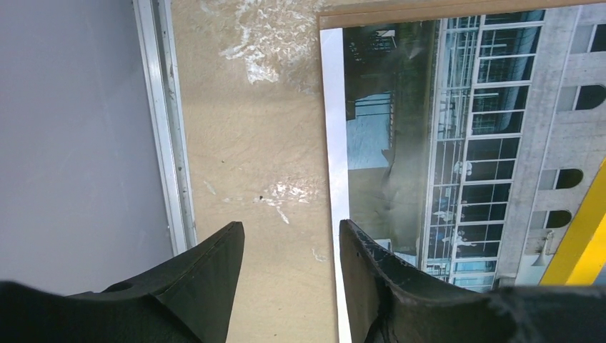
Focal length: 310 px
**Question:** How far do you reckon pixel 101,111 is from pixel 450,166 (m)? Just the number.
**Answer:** 0.255

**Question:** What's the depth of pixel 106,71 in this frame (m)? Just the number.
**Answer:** 0.211

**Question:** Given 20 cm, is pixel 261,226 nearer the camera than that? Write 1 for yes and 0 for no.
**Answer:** 0

